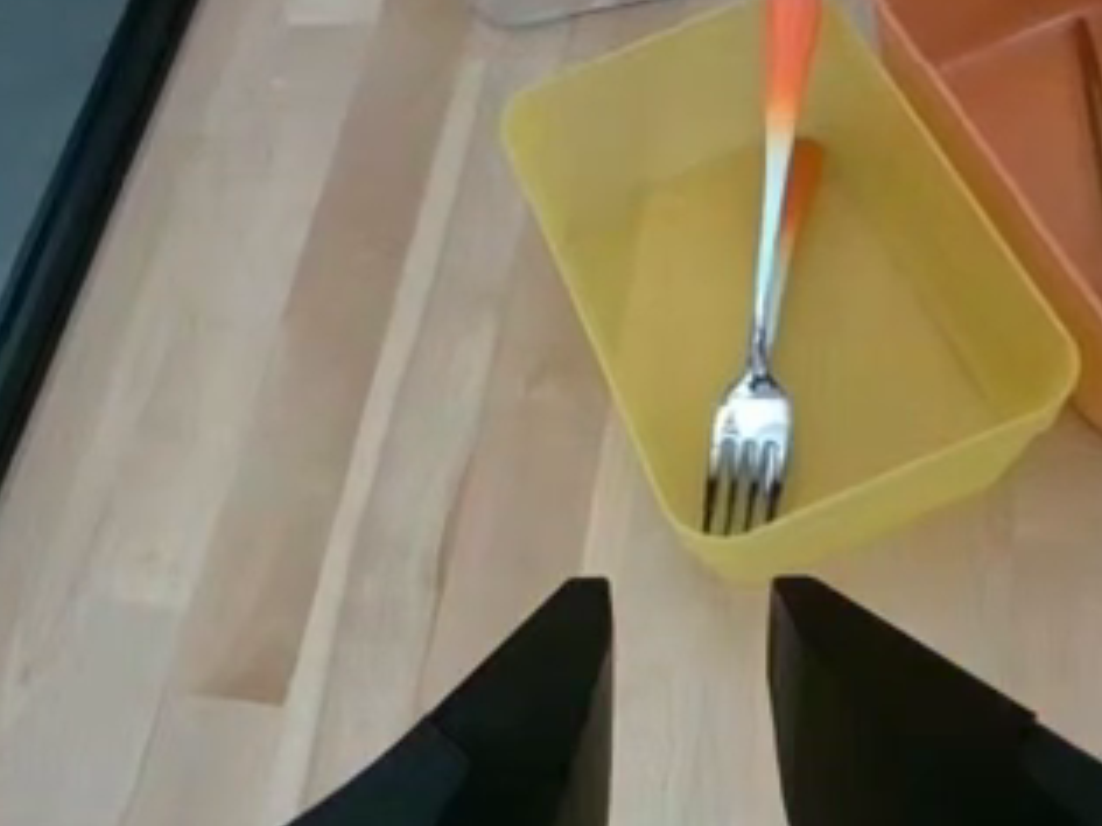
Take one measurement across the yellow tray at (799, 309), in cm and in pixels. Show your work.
Actual span ≈ 14.2 cm
Opposite edges: (597, 358), (972, 195)
Span in pixels = √((972 - 597)² + (358 - 195)²) = 409 px
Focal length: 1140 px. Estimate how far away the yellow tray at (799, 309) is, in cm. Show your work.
Distance from the camera = focal length × actual span / span in pixels = 1140 × 14.2 / 409 = 39.6 cm
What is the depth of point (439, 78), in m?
0.503
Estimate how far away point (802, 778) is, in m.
0.093
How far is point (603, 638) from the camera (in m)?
0.090
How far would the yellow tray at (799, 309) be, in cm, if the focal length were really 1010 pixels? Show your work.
Distance from the camera = focal length × actual span / span in pixels = 1010 × 14.2 / 409 = 35.1 cm
